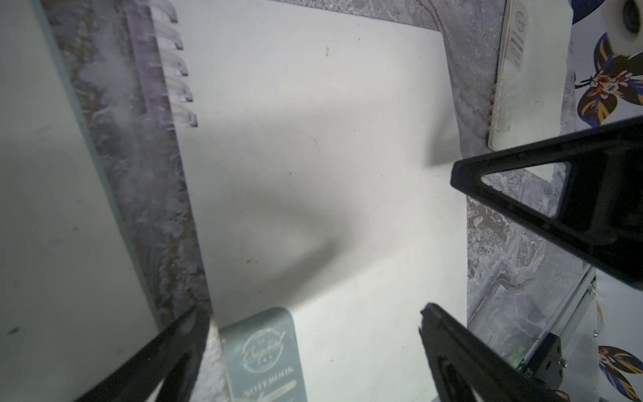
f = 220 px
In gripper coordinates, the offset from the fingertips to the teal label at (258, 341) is 3 centimeters to the left, 3 centimeters down and 1 centimeter forward.
